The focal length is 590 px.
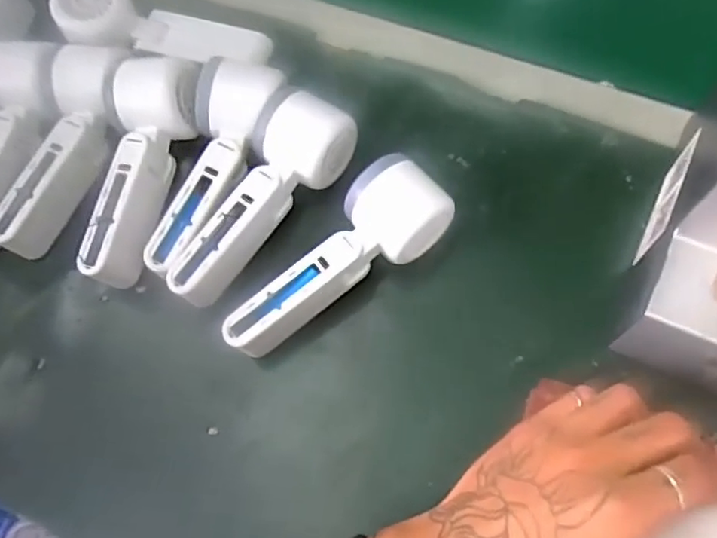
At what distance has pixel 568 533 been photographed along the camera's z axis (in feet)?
0.83

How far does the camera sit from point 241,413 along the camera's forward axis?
0.41 meters

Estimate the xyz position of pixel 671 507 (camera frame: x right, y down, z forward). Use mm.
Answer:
(138, 105, 253)

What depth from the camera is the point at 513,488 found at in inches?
10.89

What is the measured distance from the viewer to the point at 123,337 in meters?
0.42

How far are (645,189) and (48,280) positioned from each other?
0.43 metres

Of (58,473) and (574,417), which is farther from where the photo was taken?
(58,473)

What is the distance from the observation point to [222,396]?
0.41m

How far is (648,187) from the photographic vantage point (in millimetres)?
408

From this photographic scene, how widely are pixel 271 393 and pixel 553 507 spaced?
8.27 inches

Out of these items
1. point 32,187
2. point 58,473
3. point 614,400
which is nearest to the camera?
point 614,400

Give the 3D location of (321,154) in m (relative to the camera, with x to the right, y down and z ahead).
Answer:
(-0.025, -0.078, 0.406)

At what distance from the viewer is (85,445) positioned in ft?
1.28

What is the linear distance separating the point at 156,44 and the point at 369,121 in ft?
0.55

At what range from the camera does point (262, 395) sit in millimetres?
410

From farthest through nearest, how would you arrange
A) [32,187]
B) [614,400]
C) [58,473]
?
[32,187] → [58,473] → [614,400]

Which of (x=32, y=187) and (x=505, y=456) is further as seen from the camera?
(x=32, y=187)

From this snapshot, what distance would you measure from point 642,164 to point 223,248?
0.30 meters

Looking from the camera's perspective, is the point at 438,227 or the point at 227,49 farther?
the point at 227,49

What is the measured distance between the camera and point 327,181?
42.2 cm

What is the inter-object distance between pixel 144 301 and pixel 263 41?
0.22 metres

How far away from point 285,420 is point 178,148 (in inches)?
8.28

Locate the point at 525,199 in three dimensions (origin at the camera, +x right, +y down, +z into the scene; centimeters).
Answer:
(12.0, -5.0, 42.1)
